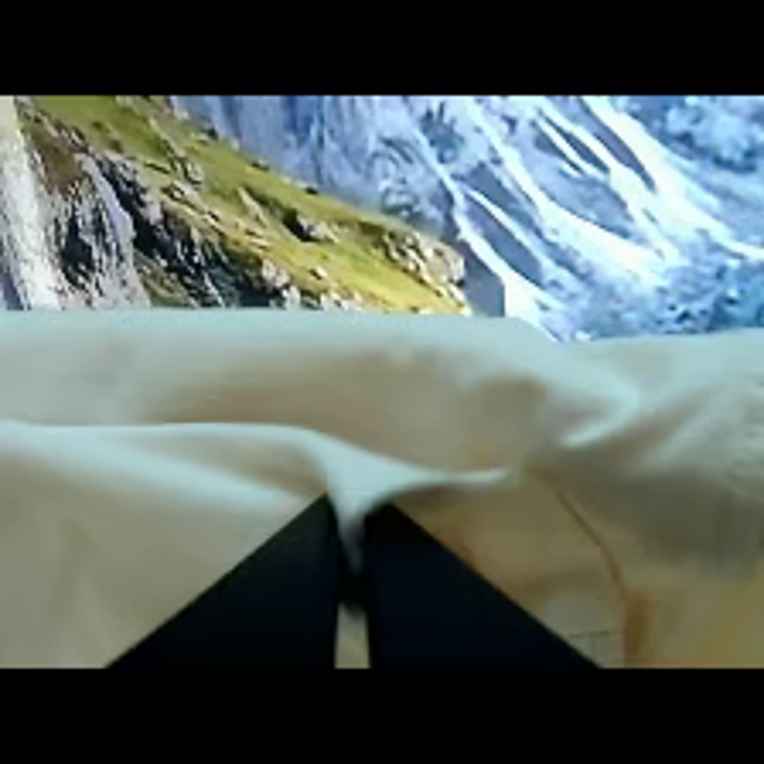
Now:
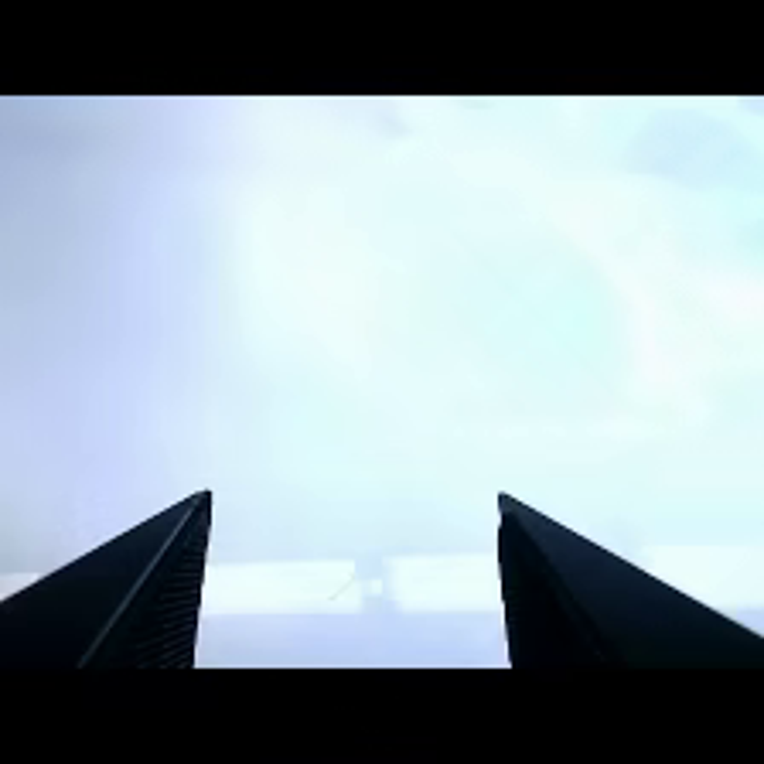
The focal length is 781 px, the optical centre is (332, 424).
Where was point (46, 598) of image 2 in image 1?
on the gripper
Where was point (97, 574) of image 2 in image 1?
on the gripper
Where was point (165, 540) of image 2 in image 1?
on the gripper
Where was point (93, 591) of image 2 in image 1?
on the gripper
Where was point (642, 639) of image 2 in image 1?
on the gripper
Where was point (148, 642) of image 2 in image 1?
on the gripper
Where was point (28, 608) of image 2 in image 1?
on the gripper
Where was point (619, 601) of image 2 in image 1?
on the gripper
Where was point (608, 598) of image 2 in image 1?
on the gripper
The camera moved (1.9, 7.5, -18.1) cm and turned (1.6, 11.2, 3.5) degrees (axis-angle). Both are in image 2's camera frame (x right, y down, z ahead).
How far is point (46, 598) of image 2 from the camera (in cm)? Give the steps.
Match in image 1: it moves with the camera, so can't triangulate
Depth ≈ 11.5 cm
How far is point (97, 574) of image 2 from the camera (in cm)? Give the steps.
Match in image 1: it moves with the camera, so can't triangulate
Depth ≈ 12.3 cm
